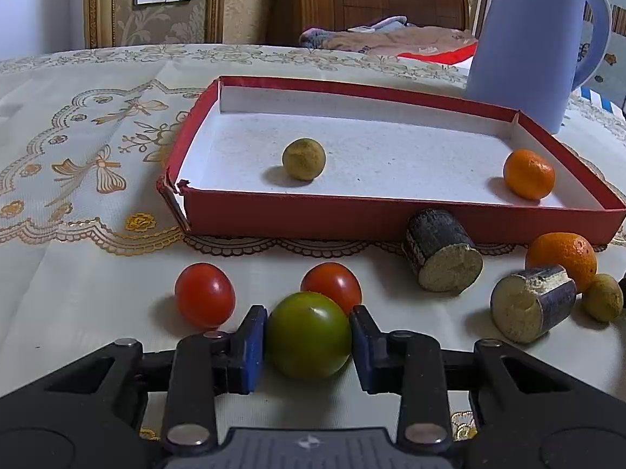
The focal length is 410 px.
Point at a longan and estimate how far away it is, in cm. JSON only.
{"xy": [304, 160], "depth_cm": 25.9}
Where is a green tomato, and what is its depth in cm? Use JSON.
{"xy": [308, 338], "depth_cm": 13.0}
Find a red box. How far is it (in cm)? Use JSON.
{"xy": [398, 219], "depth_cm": 21.0}
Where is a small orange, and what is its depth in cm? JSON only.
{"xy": [529, 174], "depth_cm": 27.5}
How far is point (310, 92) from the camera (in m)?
0.356
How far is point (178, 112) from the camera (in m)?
0.354
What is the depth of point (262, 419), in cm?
13.2
